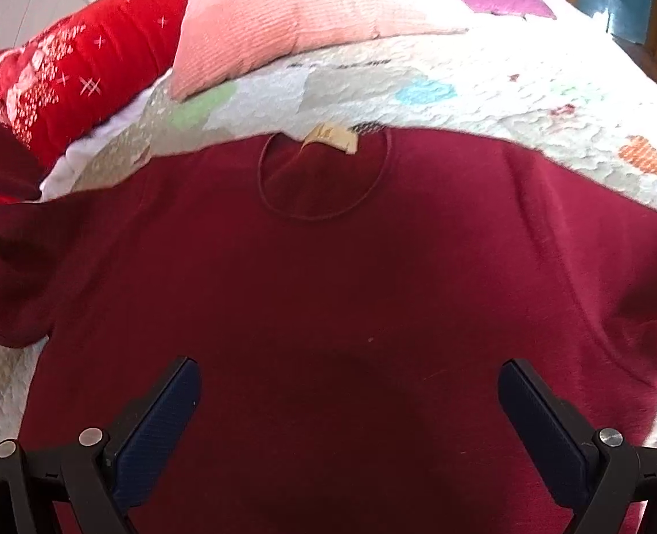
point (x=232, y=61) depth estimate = 36.9 cm.
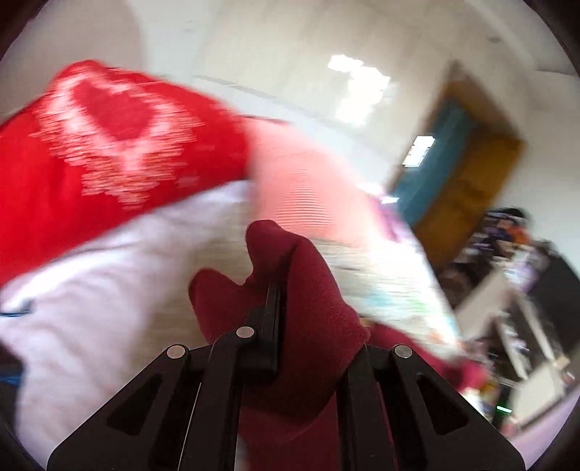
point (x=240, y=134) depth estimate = 55.1 cm.
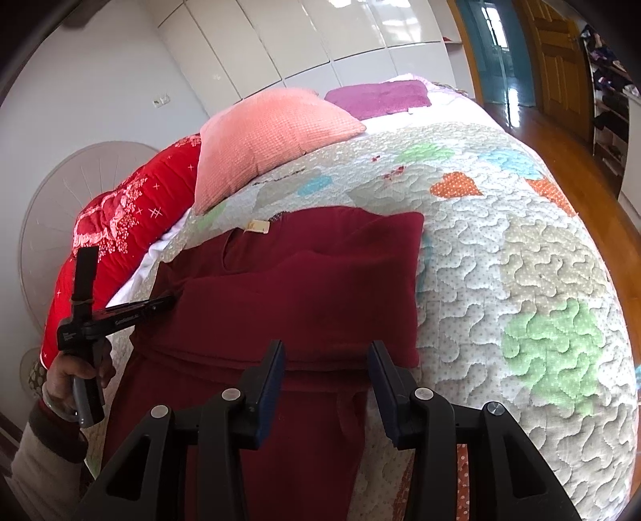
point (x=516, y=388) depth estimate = 11.1 cm.
